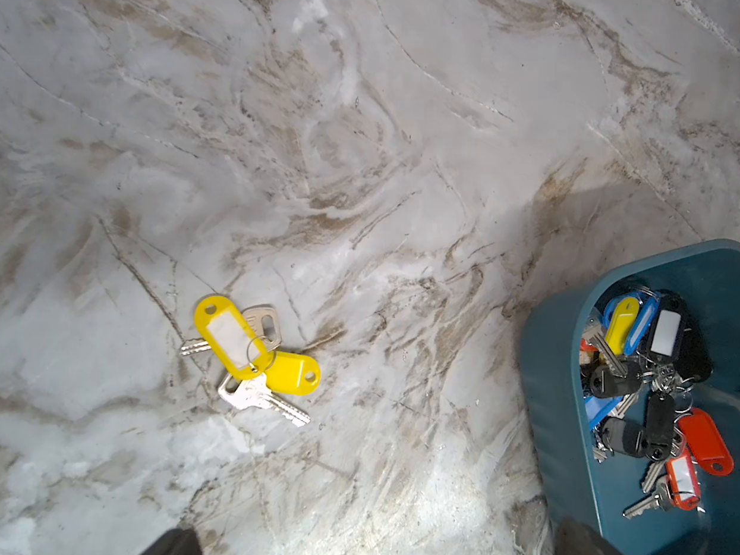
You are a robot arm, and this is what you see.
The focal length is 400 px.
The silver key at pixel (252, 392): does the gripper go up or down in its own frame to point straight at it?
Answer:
Move the gripper down.
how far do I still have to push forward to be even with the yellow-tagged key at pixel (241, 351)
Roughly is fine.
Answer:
That'd be 12 centimeters.
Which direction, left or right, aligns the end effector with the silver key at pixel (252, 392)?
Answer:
Left!
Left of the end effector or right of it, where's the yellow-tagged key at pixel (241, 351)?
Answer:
Hmm, left.
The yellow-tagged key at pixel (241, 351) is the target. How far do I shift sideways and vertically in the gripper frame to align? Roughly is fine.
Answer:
It's 7 centimeters left and 2 centimeters down.
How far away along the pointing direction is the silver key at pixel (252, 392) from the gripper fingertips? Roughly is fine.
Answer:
12 centimeters from the fingertips.
